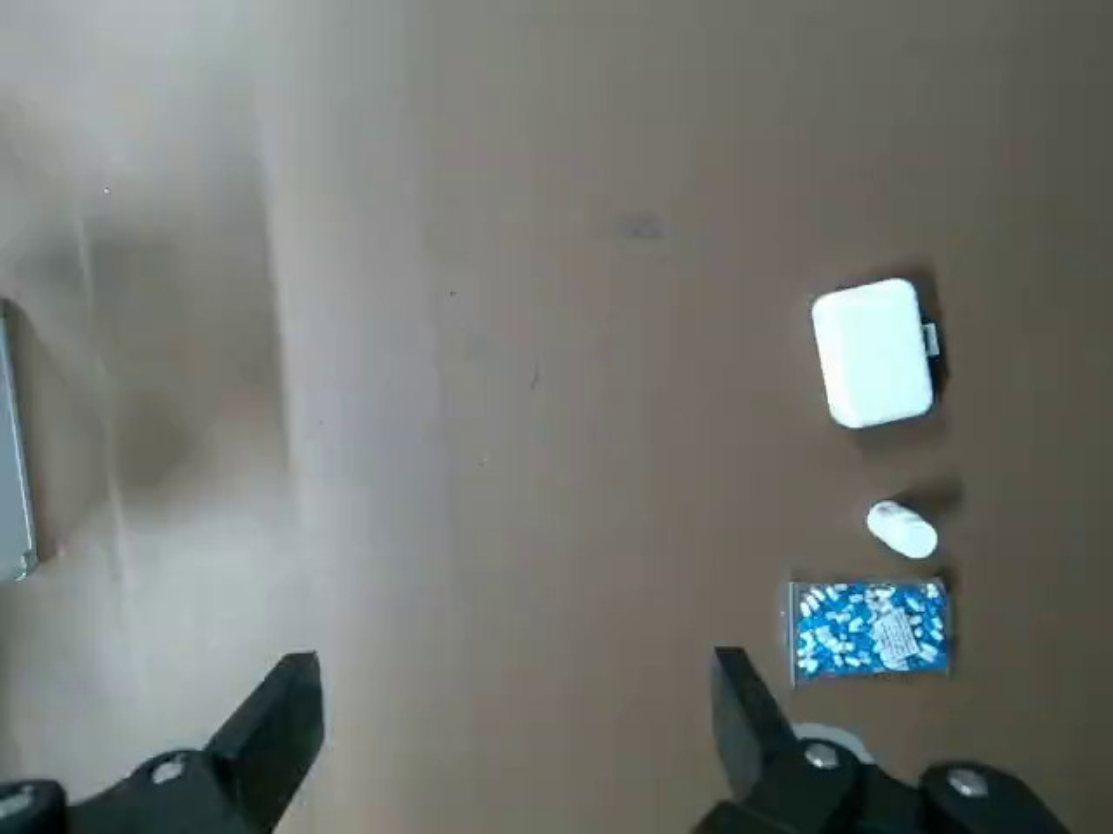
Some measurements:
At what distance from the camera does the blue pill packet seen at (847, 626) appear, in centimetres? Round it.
57 cm

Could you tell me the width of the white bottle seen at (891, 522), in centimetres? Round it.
3 cm

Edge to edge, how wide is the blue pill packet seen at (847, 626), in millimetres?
80 mm

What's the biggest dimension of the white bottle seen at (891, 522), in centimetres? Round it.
6 cm

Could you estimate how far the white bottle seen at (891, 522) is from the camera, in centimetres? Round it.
53 cm

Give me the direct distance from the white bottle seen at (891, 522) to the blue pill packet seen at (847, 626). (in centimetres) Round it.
10 cm

